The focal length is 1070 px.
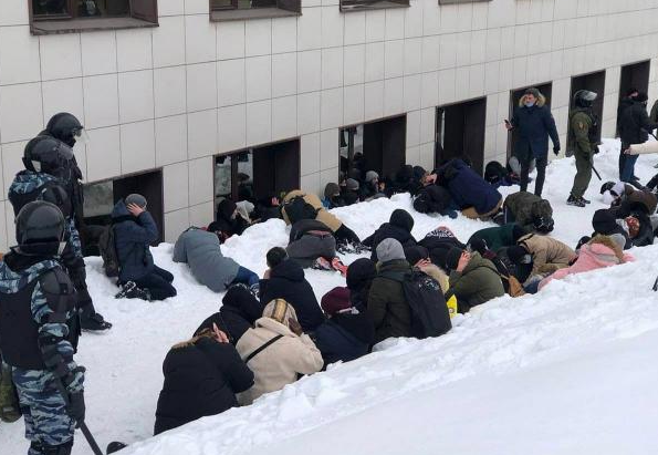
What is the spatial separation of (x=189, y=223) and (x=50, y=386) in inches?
268

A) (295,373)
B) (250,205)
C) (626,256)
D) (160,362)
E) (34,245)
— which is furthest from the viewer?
(250,205)

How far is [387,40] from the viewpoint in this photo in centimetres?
1559

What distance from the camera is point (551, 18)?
1991cm

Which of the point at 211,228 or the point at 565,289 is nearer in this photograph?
the point at 565,289

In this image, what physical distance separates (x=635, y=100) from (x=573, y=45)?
2.53m

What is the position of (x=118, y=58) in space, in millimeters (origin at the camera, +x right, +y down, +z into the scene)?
(-2245, -1808, 11388)

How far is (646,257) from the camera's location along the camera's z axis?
10.9 m

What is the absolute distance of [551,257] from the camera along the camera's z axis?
11480mm

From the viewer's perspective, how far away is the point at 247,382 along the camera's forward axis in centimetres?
695

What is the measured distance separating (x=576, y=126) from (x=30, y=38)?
8780 mm

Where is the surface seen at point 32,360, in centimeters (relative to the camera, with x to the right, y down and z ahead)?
(-166, 75, 598)

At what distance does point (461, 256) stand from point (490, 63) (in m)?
8.75

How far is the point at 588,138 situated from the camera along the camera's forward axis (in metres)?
16.2

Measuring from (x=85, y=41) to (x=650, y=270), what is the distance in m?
6.03

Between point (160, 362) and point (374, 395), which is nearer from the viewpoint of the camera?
point (374, 395)

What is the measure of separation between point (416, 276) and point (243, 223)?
16.4 ft

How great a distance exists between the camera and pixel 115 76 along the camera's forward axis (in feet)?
37.3

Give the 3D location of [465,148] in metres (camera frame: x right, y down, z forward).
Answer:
(2.40, -1.38, 18.85)

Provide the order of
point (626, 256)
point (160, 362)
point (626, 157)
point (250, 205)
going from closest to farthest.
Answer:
point (160, 362) < point (626, 256) < point (250, 205) < point (626, 157)

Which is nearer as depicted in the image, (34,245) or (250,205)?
(34,245)

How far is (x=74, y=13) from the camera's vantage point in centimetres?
1131

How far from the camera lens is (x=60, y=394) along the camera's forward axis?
604 centimetres
